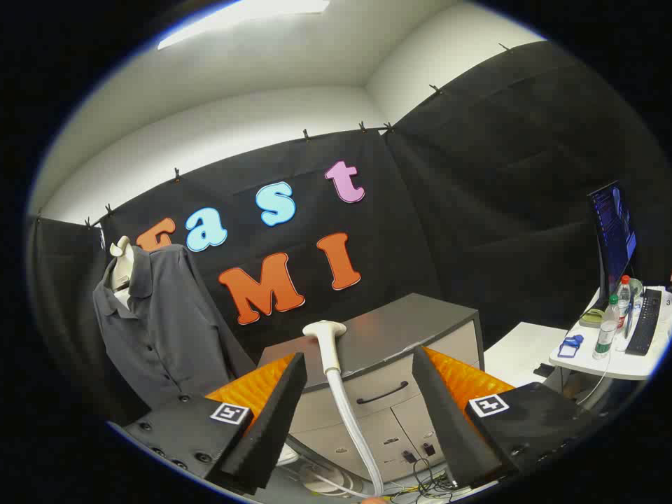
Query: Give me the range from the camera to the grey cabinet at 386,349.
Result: Somewhere near 16.9 inches.
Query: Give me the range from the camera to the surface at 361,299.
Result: About 49.6 inches.
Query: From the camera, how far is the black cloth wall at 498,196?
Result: It's roughly 33.9 inches from the lens.
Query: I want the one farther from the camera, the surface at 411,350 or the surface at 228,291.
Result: My answer is the surface at 228,291.
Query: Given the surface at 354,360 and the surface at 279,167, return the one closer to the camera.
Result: The surface at 354,360 is closest.
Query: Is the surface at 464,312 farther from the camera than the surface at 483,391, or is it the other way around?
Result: The surface at 464,312, it's more distant.
